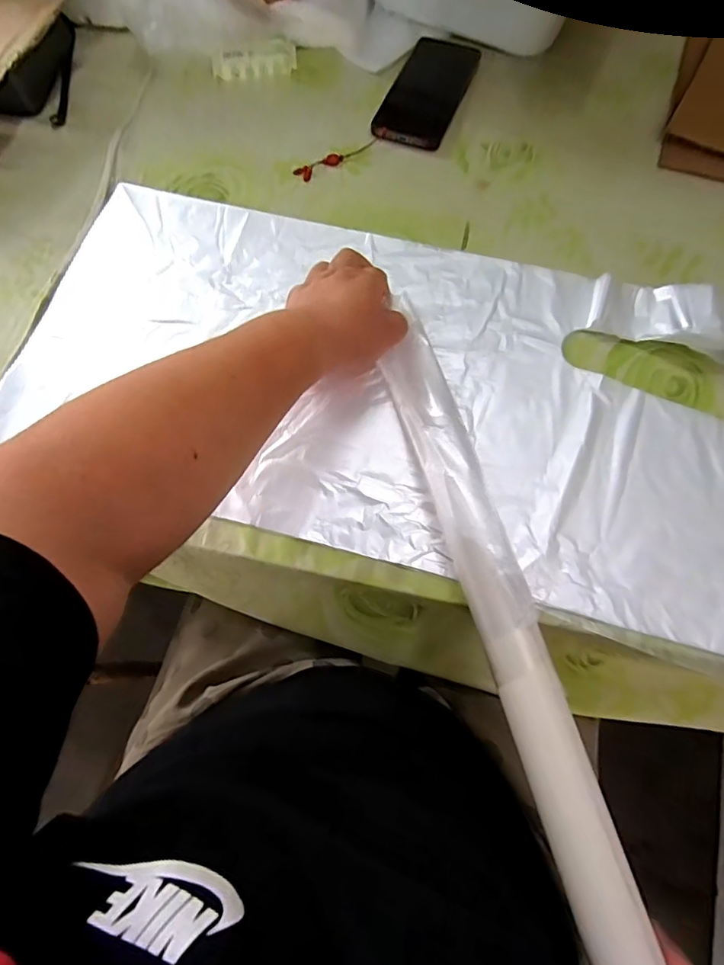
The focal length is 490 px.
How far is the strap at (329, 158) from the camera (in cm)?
51.4
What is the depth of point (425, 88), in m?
0.539
